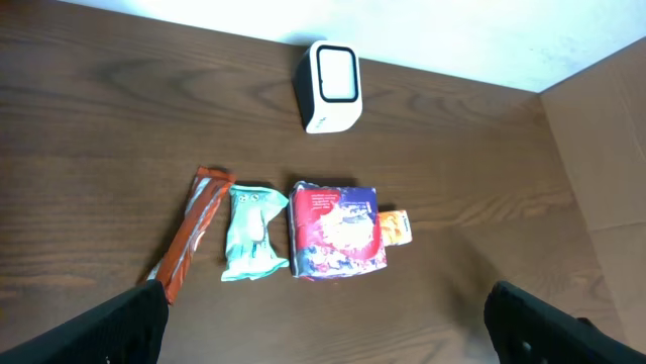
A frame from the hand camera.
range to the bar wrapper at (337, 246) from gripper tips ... 34 centimeters
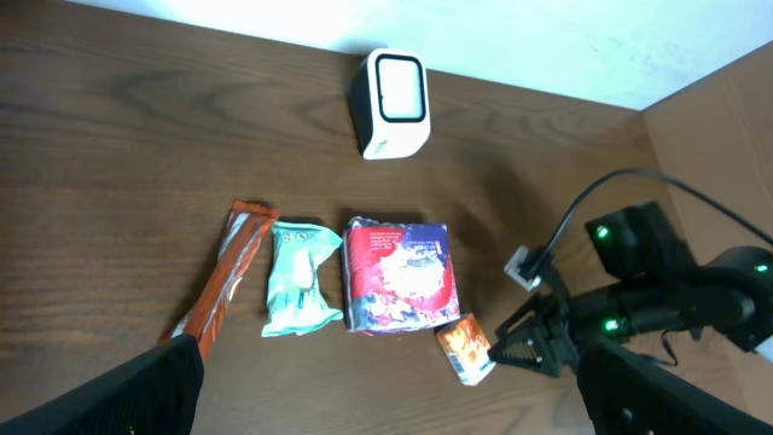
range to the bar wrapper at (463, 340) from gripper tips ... 42 centimeters
